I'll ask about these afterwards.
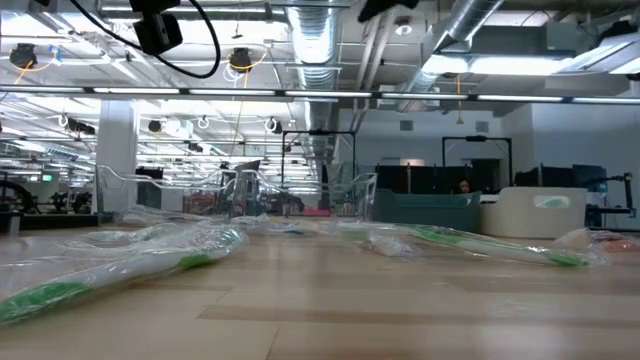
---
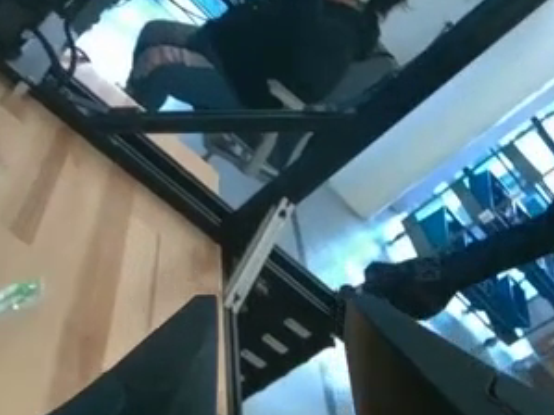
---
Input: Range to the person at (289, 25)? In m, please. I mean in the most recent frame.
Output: About 2.17 m.
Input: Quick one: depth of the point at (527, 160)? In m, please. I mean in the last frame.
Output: About 4.83 m.
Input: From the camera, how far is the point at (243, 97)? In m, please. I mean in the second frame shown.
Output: About 2.27 m.
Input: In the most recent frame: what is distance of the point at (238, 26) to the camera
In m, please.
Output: About 2.21 m.
